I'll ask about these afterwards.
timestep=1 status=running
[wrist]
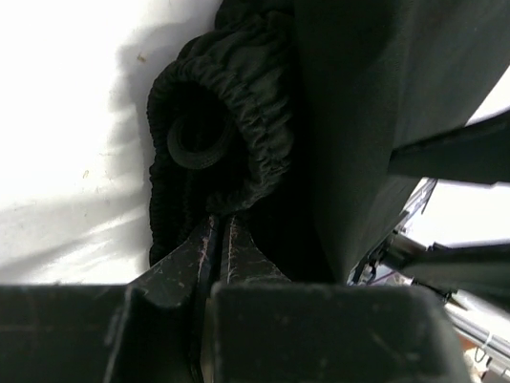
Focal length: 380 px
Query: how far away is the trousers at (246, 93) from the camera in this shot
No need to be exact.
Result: 109 mm.
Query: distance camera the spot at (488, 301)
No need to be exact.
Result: 142 mm.
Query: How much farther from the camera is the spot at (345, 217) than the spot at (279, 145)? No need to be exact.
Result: 25 mm.
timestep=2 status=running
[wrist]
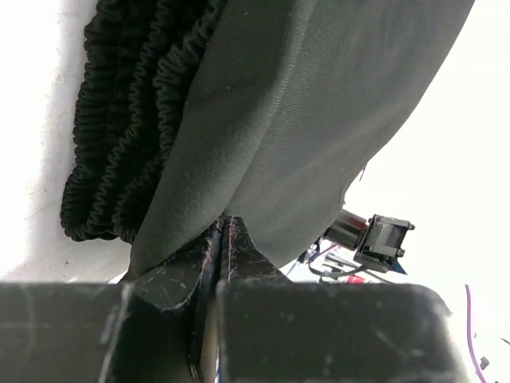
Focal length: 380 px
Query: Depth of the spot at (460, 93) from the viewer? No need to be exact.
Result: 748 mm.
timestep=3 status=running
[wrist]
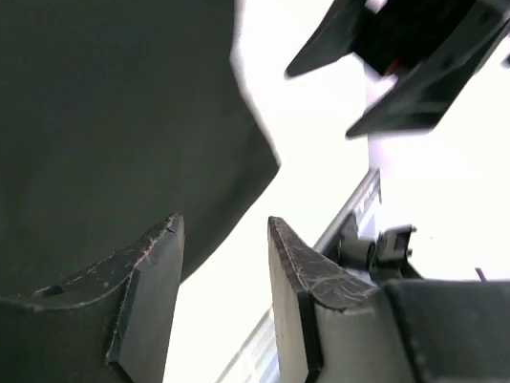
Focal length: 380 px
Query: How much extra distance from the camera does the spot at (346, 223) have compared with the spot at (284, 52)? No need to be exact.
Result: 233 mm.
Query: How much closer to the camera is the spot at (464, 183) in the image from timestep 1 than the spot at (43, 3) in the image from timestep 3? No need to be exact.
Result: 62 mm.
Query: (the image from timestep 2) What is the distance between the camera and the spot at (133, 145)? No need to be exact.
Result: 116 mm.
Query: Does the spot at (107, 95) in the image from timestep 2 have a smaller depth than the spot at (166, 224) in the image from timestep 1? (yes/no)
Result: Yes.
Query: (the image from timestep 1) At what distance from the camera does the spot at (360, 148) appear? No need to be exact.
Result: 127 mm.
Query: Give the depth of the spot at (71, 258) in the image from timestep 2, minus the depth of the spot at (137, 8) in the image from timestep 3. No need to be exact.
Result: -167 mm.
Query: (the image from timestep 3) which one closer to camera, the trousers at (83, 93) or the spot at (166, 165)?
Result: The trousers at (83, 93).
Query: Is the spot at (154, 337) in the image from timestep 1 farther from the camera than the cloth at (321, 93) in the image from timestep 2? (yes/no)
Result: No.
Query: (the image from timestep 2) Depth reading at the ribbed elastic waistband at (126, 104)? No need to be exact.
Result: 111 mm.
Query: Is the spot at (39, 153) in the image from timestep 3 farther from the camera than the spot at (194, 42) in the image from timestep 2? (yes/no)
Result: Yes.
